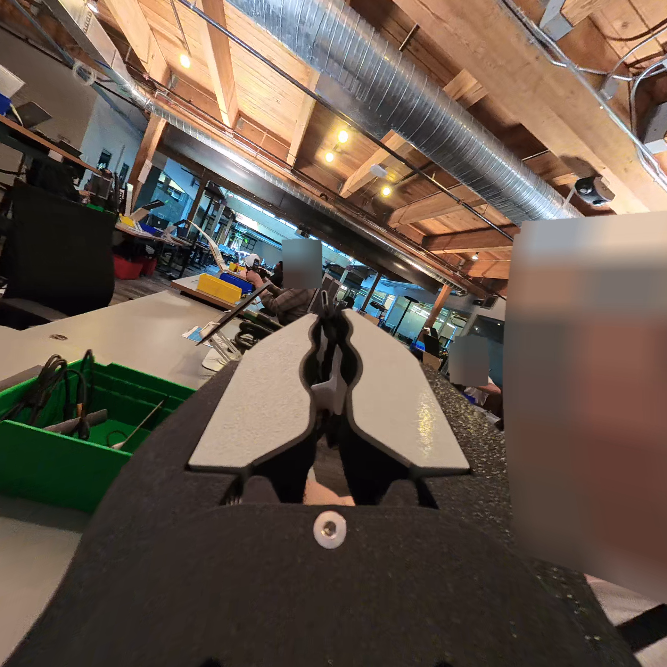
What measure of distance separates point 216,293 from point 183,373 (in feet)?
4.041

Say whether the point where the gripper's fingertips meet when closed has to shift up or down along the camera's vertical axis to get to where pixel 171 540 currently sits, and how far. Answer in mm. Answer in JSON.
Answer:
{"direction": "down", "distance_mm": 44}

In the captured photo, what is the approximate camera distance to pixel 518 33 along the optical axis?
1.758 meters

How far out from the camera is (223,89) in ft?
13.416

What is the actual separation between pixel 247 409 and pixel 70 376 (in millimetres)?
539

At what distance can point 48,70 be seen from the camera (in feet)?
15.565

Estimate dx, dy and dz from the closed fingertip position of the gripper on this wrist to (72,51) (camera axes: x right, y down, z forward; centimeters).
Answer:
(-422.1, -455.7, 438.2)

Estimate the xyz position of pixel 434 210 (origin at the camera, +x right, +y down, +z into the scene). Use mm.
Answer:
(1680, -2051, 4674)

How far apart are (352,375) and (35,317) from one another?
1282mm

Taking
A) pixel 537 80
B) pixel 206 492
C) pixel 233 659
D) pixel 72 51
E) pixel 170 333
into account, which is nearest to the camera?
pixel 233 659

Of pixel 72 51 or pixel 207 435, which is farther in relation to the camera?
pixel 72 51

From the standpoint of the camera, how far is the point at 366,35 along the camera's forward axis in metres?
1.870

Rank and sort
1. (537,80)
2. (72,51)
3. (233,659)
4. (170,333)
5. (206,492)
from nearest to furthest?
(233,659)
(206,492)
(170,333)
(537,80)
(72,51)

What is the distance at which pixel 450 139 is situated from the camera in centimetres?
225.4

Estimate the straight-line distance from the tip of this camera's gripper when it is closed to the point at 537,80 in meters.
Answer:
2.764

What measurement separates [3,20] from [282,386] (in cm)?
820.8

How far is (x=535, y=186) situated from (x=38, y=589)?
3.450 meters

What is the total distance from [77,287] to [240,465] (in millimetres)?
1624

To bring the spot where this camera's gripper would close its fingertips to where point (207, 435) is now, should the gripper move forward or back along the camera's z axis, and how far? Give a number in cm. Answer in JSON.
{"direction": "back", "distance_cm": 7.4}

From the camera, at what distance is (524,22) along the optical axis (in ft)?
5.596

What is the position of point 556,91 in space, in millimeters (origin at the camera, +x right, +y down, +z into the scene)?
(1526, -1654, 1916)

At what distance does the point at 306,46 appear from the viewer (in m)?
1.948

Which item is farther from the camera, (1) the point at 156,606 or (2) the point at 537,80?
(2) the point at 537,80

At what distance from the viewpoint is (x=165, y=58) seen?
456.1cm

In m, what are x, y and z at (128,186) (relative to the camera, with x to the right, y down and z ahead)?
(-2.055, -1.476, 2.808)

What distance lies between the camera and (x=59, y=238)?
1.141m

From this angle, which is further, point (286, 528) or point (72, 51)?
point (72, 51)
